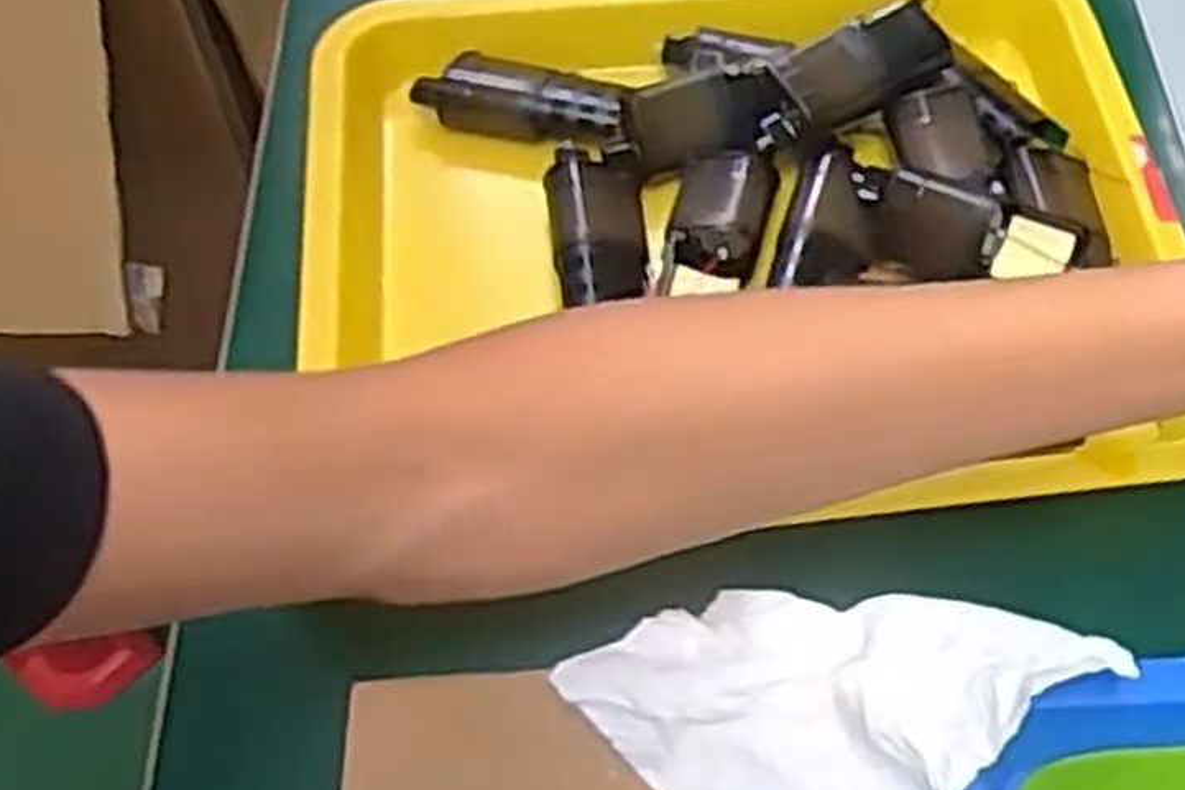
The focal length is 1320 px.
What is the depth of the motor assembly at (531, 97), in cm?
55.4
